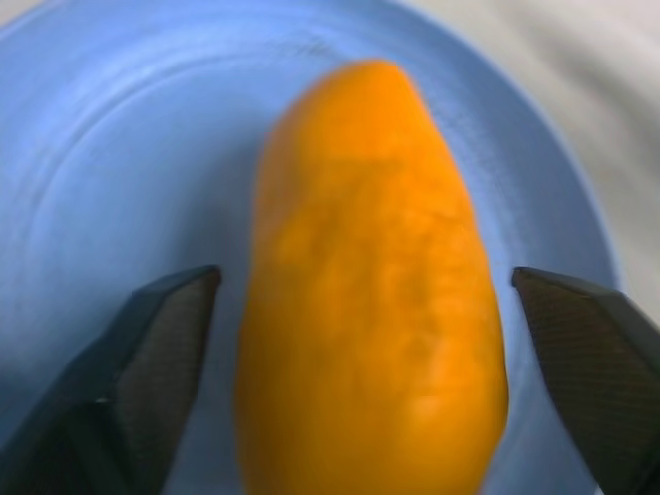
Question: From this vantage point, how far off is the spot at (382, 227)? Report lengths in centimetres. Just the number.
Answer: 6.9

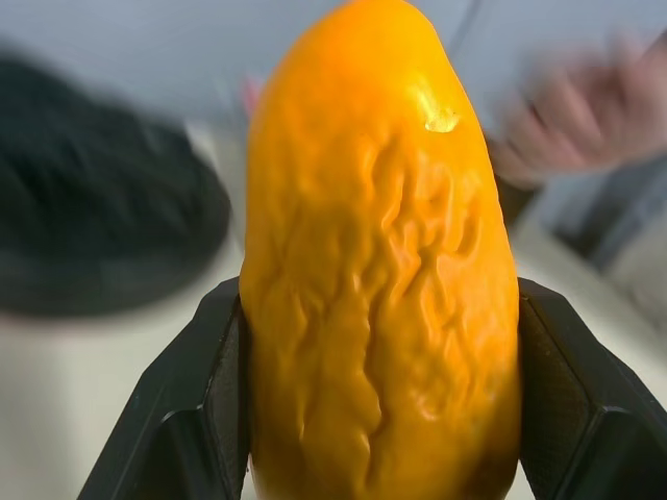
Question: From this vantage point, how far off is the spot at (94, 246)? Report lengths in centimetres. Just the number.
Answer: 23.8

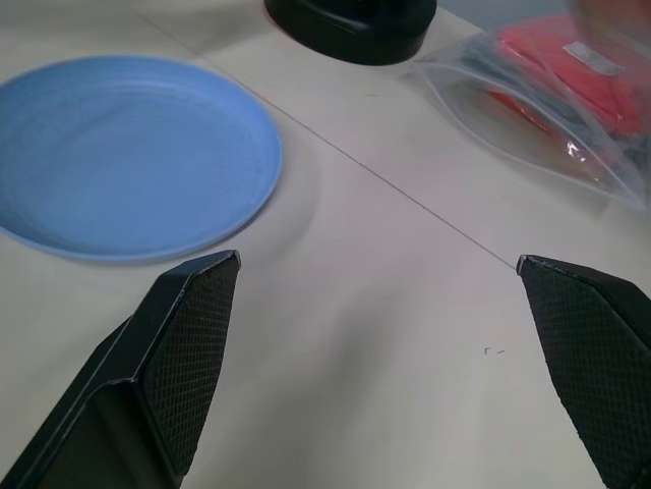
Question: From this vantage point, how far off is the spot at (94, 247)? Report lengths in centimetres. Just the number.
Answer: 22.5

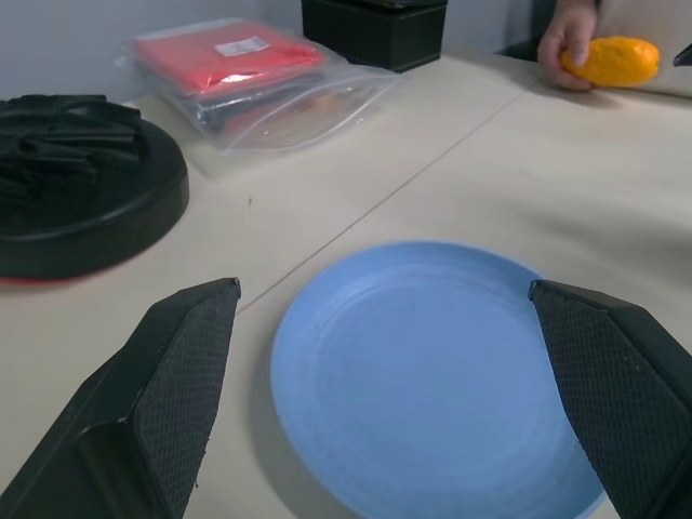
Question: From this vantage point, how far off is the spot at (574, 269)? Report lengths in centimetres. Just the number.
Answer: 30.8

